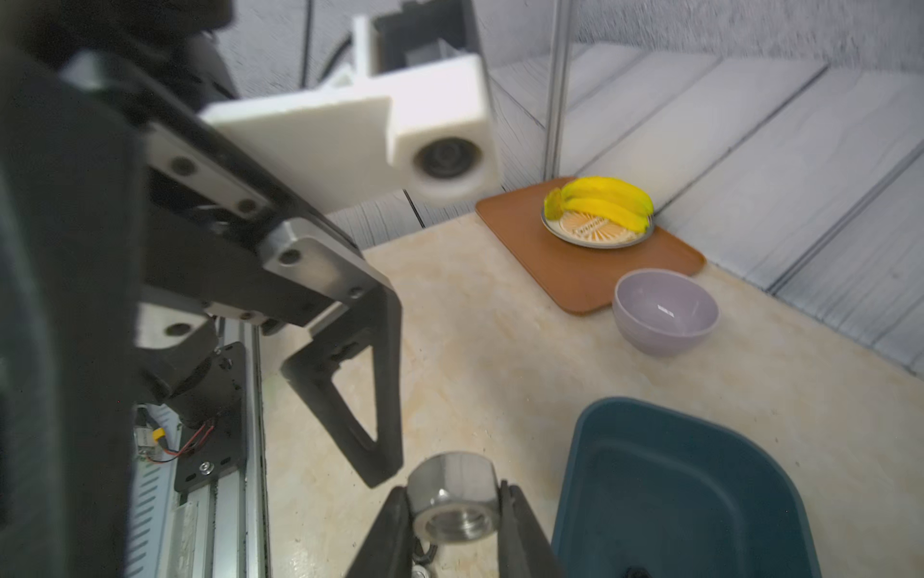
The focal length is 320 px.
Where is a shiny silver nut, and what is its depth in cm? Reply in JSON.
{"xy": [454, 482], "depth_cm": 7.6}
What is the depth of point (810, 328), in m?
0.419
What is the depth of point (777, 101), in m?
0.430
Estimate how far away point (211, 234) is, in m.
0.099
